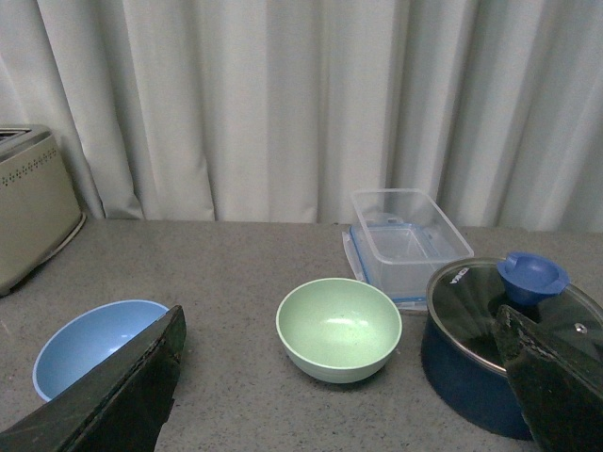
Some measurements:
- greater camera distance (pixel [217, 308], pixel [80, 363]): pixel [217, 308]
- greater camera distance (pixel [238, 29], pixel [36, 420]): pixel [238, 29]
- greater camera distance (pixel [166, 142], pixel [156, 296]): pixel [166, 142]
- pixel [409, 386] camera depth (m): 0.396
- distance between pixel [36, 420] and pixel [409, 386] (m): 0.391
